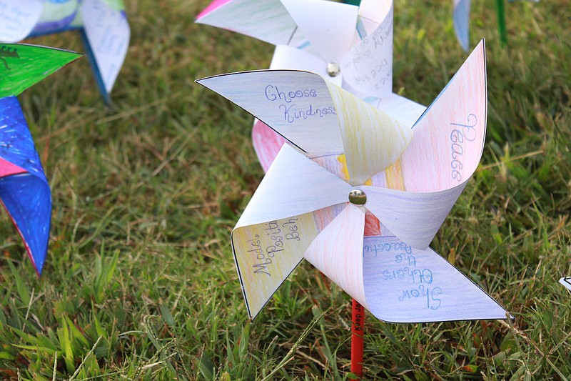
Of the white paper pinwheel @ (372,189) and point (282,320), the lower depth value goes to the white paper pinwheel @ (372,189).
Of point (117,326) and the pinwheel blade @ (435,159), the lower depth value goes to the pinwheel blade @ (435,159).
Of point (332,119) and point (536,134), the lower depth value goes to point (332,119).
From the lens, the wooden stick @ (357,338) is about 597 mm away.
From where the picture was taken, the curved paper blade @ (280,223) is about 565 mm away.
